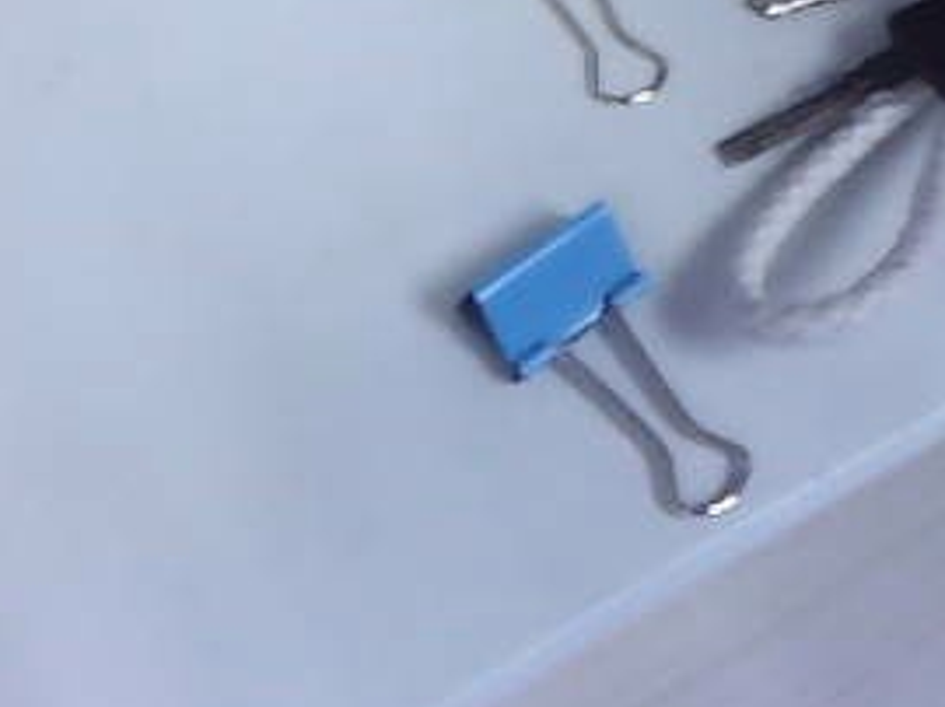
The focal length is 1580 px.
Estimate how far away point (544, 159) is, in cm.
25.4
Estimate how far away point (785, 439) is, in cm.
23.9
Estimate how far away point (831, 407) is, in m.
0.24
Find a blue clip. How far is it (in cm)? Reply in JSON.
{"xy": [565, 288], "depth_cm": 23.6}
